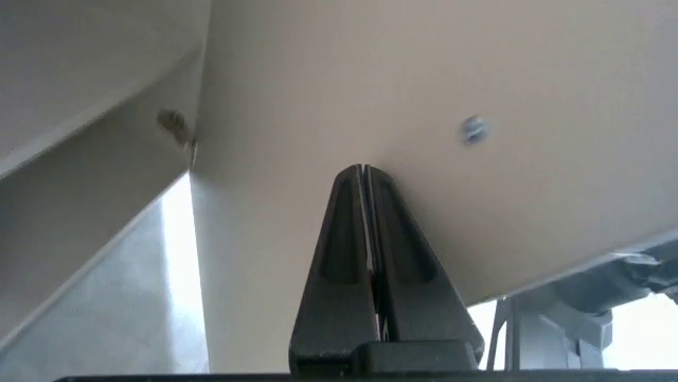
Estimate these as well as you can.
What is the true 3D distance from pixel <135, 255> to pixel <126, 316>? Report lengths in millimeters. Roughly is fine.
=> 110
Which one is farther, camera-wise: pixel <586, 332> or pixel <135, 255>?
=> pixel <135, 255>
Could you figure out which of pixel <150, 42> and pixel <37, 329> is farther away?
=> pixel <37, 329>
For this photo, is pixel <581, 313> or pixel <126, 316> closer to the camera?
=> pixel <581, 313>
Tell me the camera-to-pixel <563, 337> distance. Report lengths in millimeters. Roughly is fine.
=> 379
